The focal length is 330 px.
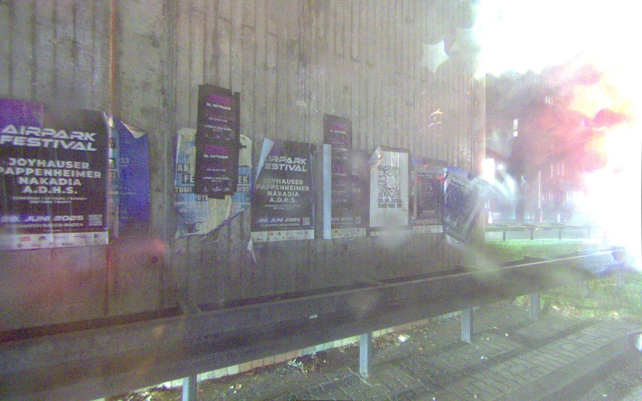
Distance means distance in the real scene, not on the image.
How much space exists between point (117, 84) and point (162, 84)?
273 millimetres

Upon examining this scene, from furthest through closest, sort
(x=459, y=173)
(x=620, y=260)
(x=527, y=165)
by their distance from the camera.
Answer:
(x=527, y=165), (x=620, y=260), (x=459, y=173)

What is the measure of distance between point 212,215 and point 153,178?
0.48 m

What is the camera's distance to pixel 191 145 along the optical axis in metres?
2.42

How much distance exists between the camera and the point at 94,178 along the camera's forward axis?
213 cm

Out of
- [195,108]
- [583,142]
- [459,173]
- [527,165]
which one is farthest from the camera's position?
[583,142]

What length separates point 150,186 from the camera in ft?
7.63

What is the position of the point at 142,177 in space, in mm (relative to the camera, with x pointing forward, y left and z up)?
(2313, 1273, 171)

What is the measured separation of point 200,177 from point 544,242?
11918 millimetres

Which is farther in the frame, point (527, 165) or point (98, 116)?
point (527, 165)

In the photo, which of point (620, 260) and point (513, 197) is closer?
point (620, 260)

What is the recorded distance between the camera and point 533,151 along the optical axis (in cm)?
4399

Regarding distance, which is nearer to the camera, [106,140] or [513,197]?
[106,140]

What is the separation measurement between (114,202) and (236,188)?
0.83 m

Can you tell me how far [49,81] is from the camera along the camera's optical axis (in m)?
2.01

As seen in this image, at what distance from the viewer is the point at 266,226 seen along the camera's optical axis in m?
2.75

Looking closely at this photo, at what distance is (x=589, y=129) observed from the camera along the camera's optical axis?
52683mm

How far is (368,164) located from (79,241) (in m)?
2.47

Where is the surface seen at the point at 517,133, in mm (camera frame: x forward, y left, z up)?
(42973, -25307, 8676)

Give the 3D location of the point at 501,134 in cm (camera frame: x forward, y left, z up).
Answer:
(4459, -2411, 888)

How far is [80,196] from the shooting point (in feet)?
6.83

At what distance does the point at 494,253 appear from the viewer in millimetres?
8621

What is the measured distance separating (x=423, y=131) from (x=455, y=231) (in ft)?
3.95
